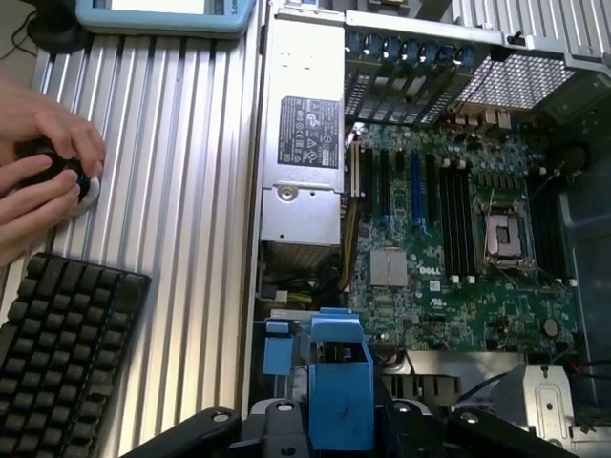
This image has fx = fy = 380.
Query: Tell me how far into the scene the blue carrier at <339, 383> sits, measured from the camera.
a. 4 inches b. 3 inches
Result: a
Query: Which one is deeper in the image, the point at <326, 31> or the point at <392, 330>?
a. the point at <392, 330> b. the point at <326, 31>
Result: a
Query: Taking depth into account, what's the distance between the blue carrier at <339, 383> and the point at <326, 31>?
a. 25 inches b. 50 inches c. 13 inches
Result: c
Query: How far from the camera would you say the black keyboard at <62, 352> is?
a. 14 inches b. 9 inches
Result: a
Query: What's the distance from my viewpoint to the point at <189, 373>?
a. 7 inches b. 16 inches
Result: b
